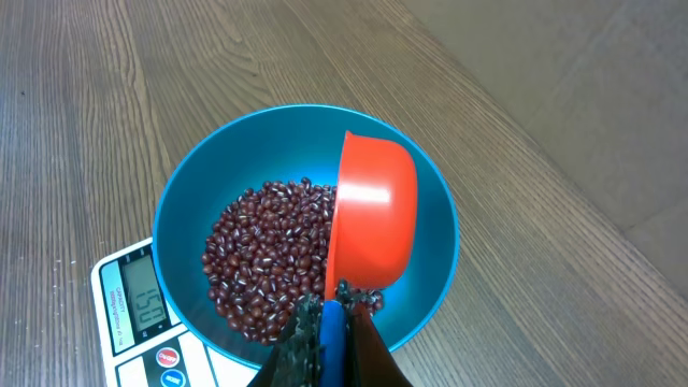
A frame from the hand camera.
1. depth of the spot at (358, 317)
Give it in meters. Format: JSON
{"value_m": 0.080}
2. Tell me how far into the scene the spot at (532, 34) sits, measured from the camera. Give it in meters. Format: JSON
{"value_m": 0.356}
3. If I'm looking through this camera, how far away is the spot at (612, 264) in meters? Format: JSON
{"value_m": 0.314}
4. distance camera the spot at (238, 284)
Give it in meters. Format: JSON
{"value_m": 0.208}
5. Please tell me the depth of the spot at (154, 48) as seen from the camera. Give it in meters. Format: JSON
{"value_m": 0.415}
